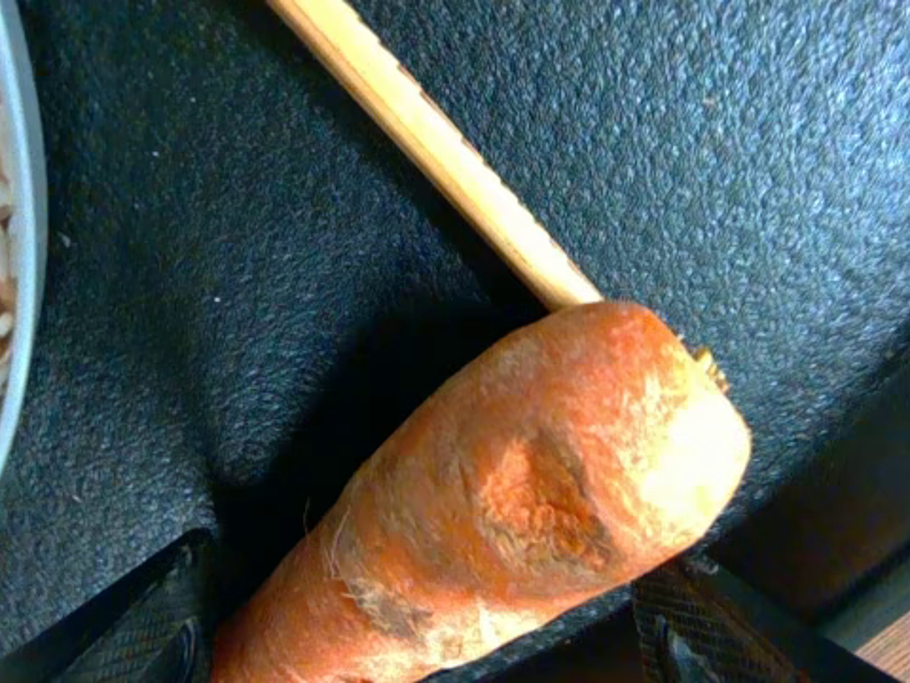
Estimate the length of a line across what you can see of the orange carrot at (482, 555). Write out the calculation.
Actual size ≈ 3.1 cm
Edges: (393, 436), (536, 627)
Apparent size = √((536 − 393)² + (627 − 436)²) = 239 px
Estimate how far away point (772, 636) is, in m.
0.061
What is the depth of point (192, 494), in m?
0.100
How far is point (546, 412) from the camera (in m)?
0.067
